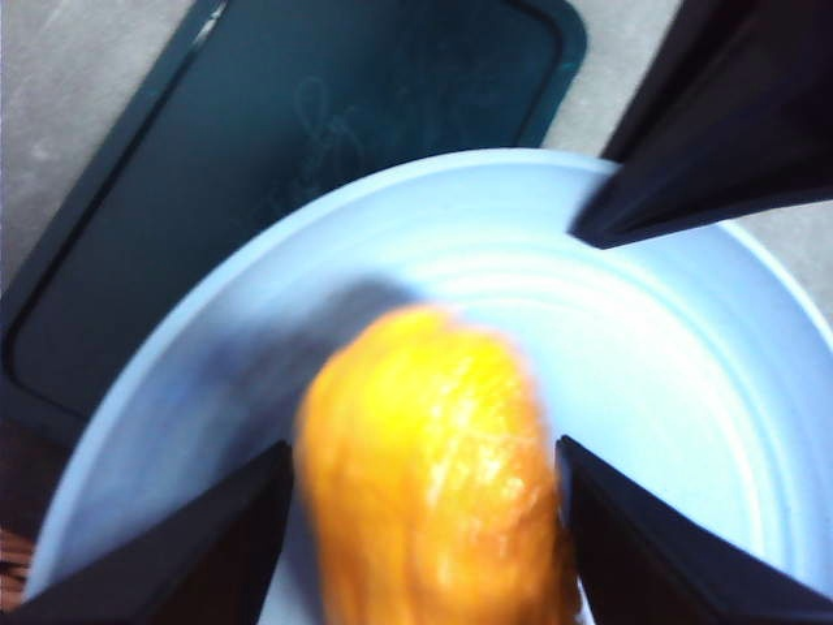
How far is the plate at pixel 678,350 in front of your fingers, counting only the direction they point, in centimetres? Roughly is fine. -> About 4 cm.
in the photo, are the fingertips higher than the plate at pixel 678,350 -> No.
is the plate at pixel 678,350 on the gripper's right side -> Yes.
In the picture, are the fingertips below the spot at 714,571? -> No.
